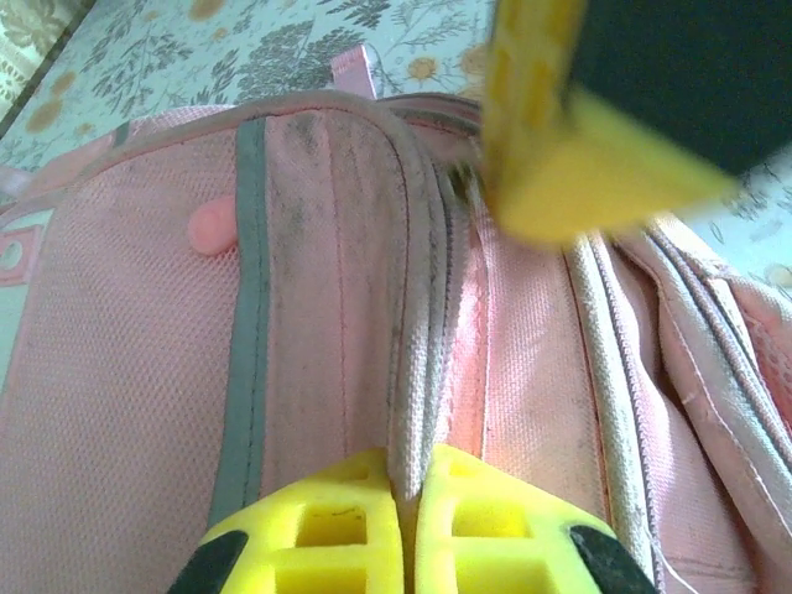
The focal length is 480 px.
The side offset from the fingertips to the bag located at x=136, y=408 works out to 70 millimetres left.
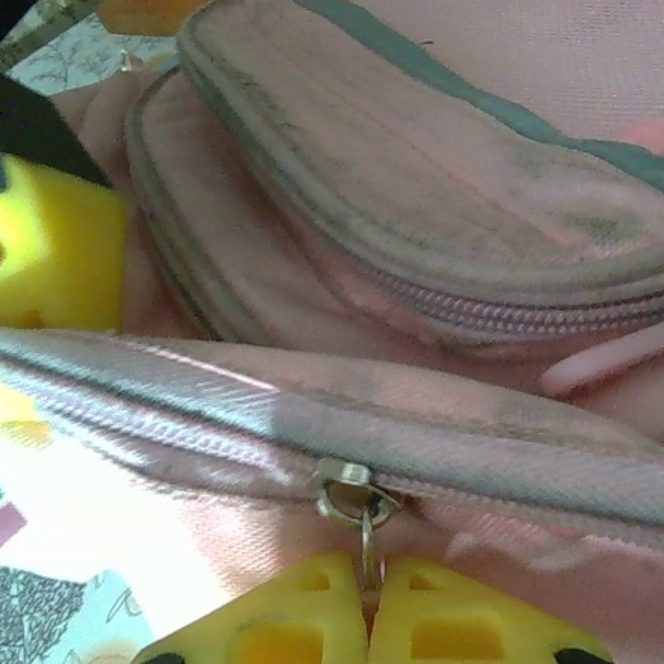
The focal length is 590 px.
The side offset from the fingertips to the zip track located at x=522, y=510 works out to 20 millimetres right.
